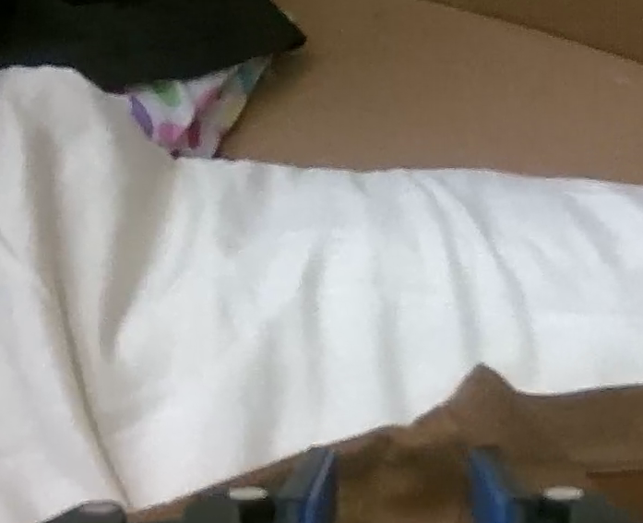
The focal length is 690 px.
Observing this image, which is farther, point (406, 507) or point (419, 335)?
point (419, 335)

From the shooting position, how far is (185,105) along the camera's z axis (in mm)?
244

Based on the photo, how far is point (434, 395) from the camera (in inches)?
6.82

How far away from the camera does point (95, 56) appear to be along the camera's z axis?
0.23 m

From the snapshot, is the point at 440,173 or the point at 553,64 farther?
the point at 553,64

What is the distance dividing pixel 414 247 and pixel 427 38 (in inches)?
5.81

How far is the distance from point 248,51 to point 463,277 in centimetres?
13.7

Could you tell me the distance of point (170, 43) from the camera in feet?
0.82

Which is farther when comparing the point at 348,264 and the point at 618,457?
the point at 348,264

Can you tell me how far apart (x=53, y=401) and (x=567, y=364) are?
0.13 m

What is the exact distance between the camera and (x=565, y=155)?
0.26m

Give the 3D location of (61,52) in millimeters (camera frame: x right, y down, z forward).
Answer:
(-91, -73, 221)

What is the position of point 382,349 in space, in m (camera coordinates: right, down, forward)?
(0.016, 0.023, 0.183)

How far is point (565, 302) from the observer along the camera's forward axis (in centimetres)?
18.9

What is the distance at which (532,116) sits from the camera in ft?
0.90

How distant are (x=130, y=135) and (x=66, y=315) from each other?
6.6cm

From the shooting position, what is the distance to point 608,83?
28.9cm

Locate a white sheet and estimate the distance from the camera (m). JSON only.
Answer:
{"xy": [409, 279], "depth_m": 0.195}
